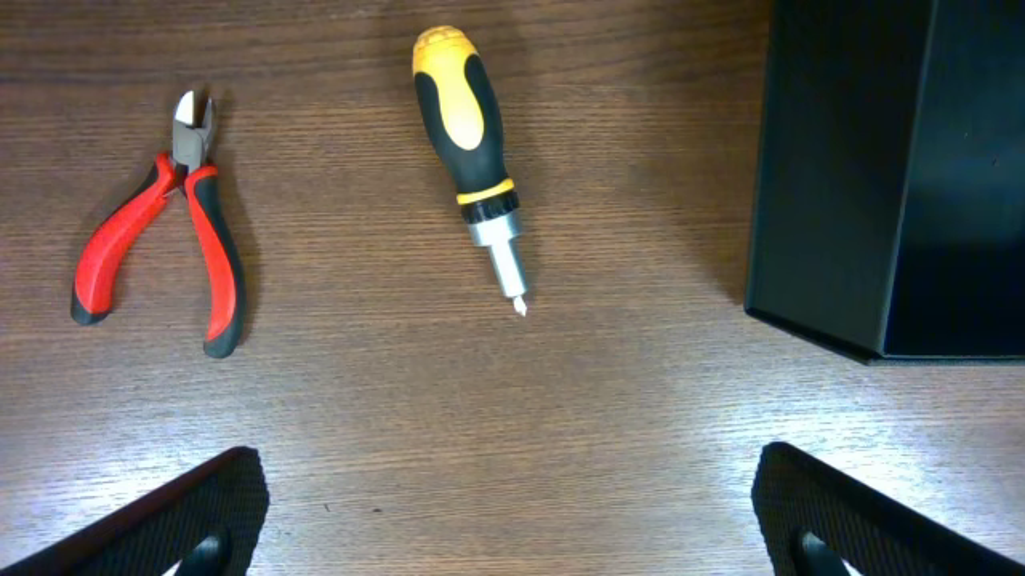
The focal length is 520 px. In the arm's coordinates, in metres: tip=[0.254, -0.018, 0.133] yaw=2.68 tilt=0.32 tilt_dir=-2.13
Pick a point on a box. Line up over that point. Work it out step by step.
Box: pixel (888, 269)
Going straight down, the gripper lands at: (502, 318)
Gap right in the image: about 0.116 m
Gap up in the image: about 0.032 m
Image right, in the arm's axes = (cos(yaw), sin(yaw)) = (cos(2.68), sin(2.68)) = (-0.895, 0.445)
Image up, in the arm's axes = (-sin(yaw), cos(yaw)) = (-0.445, -0.895)
Move = gap right * image right + gap up * image up = 0.116 * (-0.895, 0.445) + 0.032 * (-0.445, -0.895) = (-0.118, 0.023) m
Goal = tip + move = (0.254, -0.018) + (-0.118, 0.023) = (0.136, 0.005) m
Length of the move = sqrt((-0.118)^2 + 0.023^2) = 0.120 m
Lined up before the move (within 0.02 m)? 0.120 >= 0.02, so no
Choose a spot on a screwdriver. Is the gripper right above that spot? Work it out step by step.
Screwdriver: pixel (460, 114)
Going straight down, the gripper lands at: (502, 318)
Gap right in the image: about -0.017 m
Gap up in the image: about 0.084 m
Image right, in the arm's axes = (cos(yaw), sin(yaw)) = (cos(2.68), sin(2.68)) = (-0.895, 0.445)
Image up, in the arm's axes = (-sin(yaw), cos(yaw)) = (-0.445, -0.895)
Move = gap right * image right + gap up * image up = -0.017 * (-0.895, 0.445) + 0.084 * (-0.445, -0.895) = (-0.022, -0.083) m
Goal = tip + move = (0.254, -0.018) + (-0.022, -0.083) = (0.232, -0.101) m
Length of the move = sqrt((-0.022)^2 + (-0.083)^2) = 0.086 m
Lined up (within 0.02 m)? 0.086 >= 0.02, so no
